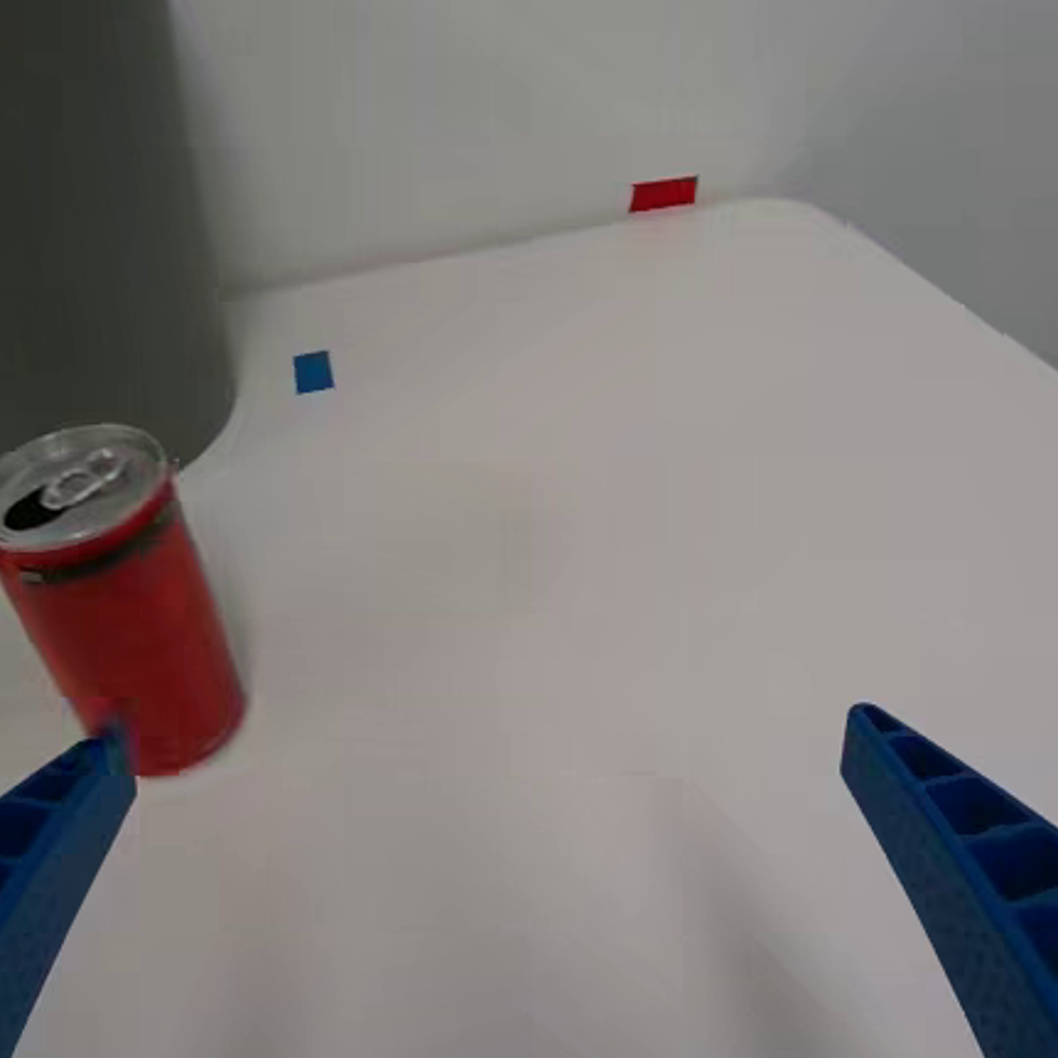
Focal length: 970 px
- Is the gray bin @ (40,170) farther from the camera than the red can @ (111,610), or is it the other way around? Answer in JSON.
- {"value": "gray bin"}
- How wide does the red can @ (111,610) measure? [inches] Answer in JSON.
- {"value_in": 1.9}
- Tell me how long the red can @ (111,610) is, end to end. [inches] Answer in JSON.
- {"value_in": 4.4}
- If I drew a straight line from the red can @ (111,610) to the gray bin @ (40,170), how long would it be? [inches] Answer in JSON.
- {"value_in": 6.7}
